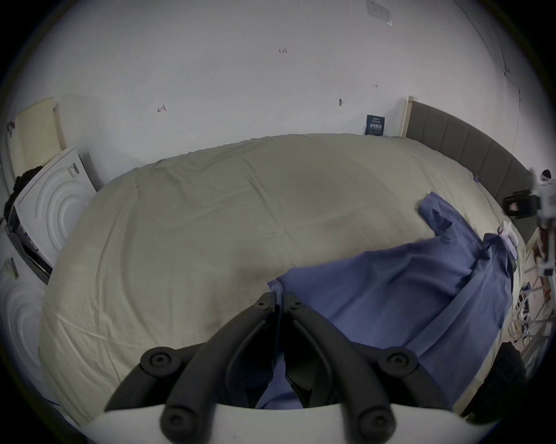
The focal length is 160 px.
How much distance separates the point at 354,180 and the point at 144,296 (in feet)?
1.705

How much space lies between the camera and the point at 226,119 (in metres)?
0.705

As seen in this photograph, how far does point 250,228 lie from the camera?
290 mm

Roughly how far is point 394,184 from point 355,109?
73.7cm

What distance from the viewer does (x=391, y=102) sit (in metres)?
0.766

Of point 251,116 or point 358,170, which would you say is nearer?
point 358,170

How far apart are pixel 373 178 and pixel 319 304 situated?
397 millimetres

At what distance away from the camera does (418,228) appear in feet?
0.882

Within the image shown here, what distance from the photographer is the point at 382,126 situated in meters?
0.895

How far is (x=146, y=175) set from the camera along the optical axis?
53.3 centimetres

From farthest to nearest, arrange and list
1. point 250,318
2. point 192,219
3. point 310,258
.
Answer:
point 192,219 → point 310,258 → point 250,318

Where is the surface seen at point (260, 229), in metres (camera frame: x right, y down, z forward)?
(-0.031, 0.012, 0.286)

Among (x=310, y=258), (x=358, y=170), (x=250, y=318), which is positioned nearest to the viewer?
(x=250, y=318)

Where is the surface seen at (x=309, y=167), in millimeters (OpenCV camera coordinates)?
(91, -162, 459)

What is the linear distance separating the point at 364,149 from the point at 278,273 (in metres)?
0.655

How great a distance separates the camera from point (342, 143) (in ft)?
2.151

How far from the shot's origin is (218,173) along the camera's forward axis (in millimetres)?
460

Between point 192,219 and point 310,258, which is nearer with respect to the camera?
point 310,258

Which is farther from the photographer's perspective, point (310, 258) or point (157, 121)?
point (157, 121)

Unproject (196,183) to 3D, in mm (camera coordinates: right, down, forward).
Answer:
(-234, -113, 427)

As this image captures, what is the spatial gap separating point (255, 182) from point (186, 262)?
0.833 feet

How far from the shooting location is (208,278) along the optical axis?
0.721 feet

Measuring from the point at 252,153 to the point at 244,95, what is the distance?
0.383m
